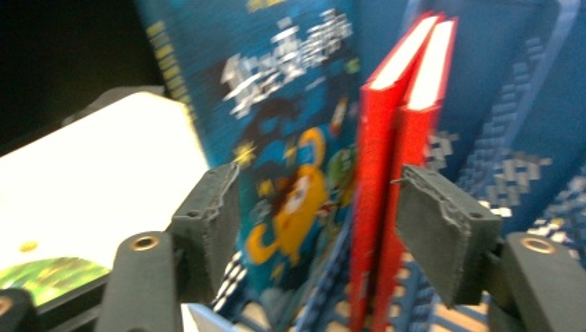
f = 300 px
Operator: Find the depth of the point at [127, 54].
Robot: 61.2 inches, roughly.
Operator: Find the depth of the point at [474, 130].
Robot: 11.6 inches, roughly.
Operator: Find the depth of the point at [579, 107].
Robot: 9.7 inches, roughly.
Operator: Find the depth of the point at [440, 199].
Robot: 3.1 inches, roughly.
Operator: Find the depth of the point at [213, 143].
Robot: 6.4 inches, roughly.
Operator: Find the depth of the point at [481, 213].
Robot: 2.7 inches, roughly.
